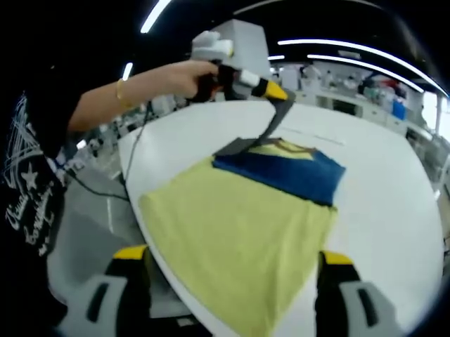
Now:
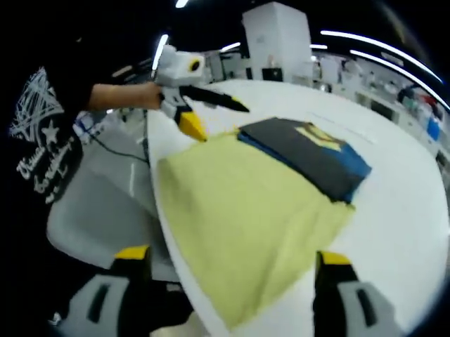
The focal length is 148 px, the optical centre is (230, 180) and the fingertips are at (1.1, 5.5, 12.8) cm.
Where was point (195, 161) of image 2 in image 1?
[176, 192]
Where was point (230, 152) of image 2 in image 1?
[208, 178]
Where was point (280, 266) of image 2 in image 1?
[283, 276]
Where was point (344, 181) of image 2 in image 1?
[322, 186]
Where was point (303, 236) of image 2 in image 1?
[296, 245]
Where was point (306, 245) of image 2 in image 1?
[302, 251]
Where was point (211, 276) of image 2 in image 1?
[219, 300]
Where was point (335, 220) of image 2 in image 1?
[322, 224]
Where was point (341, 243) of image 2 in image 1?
[332, 243]
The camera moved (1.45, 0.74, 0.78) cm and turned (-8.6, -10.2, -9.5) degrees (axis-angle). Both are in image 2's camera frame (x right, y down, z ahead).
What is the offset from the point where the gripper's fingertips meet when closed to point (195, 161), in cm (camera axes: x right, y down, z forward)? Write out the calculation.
In image 1: (176, 192)
Lens distortion: too large to triangulate
Depth by eye ≈ 32.6 cm
Right of the camera ≈ -7.9 cm
Down from the camera ≈ -4.5 cm
From the fingertips = (right, down, depth) - fingertips = (-7.9, -4.5, 32.6) - (1.1, 5.5, 12.8) = (-9.0, -10.0, 19.8) cm
Between the fingers? no
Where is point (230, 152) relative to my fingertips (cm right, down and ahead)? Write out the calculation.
In image 1: (208, 178)
Lens distortion: small
With the camera's turn undone = (208, 178) rotated by (8.6, 10.2, 9.5) degrees = (237, 154)
Parallax in x = 237 - 230 = 7 px, too small to triangulate
Depth by eye ≈ 33.0 cm
Right of the camera ≈ 0.0 cm
Down from the camera ≈ -6.5 cm
From the fingertips = (right, down, depth) - fingertips = (0.0, -6.5, 33.0) - (1.1, 5.5, 12.8) = (-1.1, -12.0, 20.2) cm
Between the fingers? no
